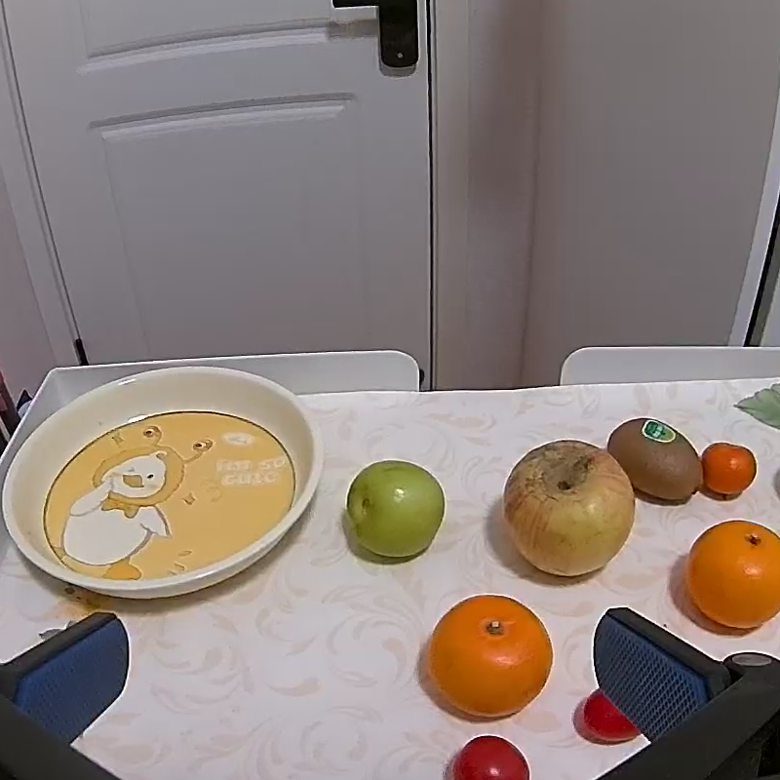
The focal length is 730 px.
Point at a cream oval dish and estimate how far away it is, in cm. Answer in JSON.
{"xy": [168, 478], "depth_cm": 46.3}
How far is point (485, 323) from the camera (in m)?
1.489
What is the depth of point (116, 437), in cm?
49.5
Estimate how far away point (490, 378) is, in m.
1.583
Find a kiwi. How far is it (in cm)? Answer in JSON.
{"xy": [661, 465], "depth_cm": 42.2}
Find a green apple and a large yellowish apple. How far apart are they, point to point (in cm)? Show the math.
Green apple: at (396, 505), depth ≈ 38.9 cm
Large yellowish apple: at (568, 505), depth ≈ 36.2 cm
Offset across the image ≈ 8.7 cm
Depth offset = 38.9 - 36.2 = 2.7 cm
Distance = sqrt(offset across the image^2 + depth offset^2) = sqrt(8.7^2 + 2.7^2) = 9.1 cm
